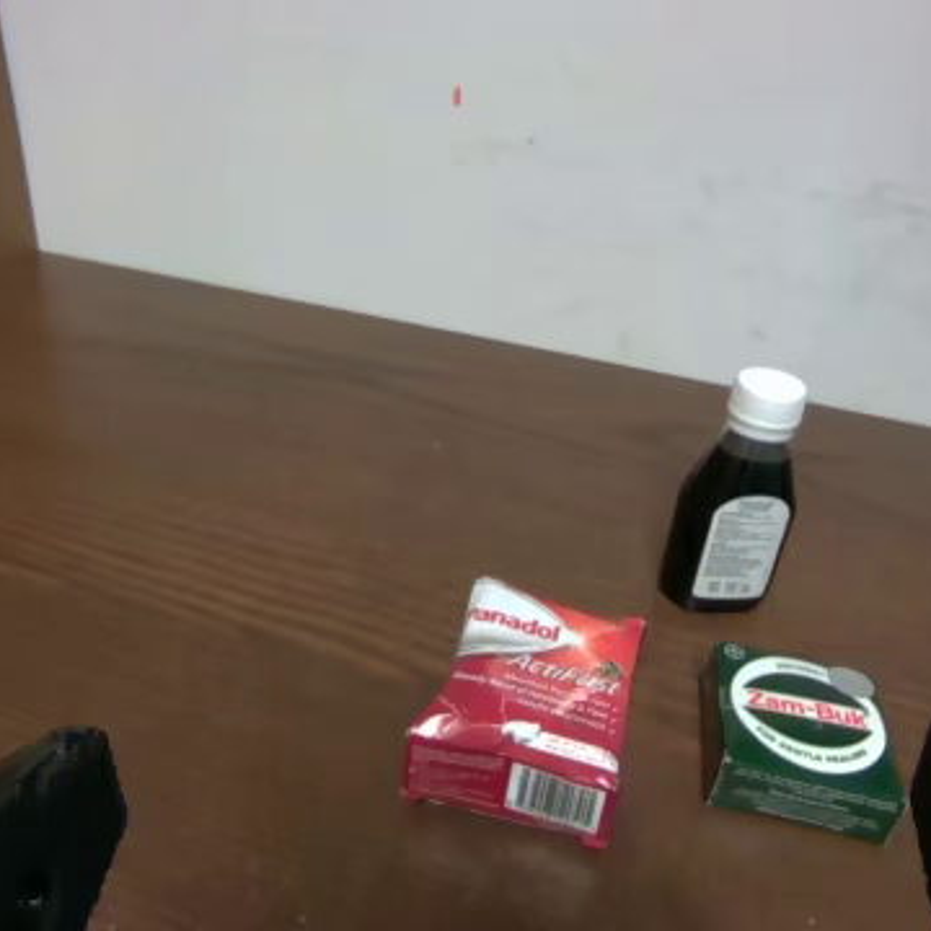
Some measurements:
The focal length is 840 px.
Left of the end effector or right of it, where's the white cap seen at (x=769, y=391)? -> right
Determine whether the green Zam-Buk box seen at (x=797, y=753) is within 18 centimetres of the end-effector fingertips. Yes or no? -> no
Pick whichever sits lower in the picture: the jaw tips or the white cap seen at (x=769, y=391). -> the jaw tips
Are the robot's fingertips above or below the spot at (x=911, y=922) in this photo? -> above
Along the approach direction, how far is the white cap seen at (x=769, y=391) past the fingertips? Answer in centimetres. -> about 24.5 centimetres
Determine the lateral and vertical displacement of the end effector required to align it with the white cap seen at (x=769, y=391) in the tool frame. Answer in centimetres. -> right by 10.8 centimetres, then down by 4.9 centimetres
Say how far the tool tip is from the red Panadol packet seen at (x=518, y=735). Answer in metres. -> about 0.180 metres
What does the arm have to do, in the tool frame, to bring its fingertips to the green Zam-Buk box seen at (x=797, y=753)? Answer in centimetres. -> right by 10.3 centimetres, then down by 14.2 centimetres, then forward by 14.3 centimetres
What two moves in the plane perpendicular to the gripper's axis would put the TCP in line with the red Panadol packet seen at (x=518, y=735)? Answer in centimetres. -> right by 0.7 centimetres, then down by 12.2 centimetres
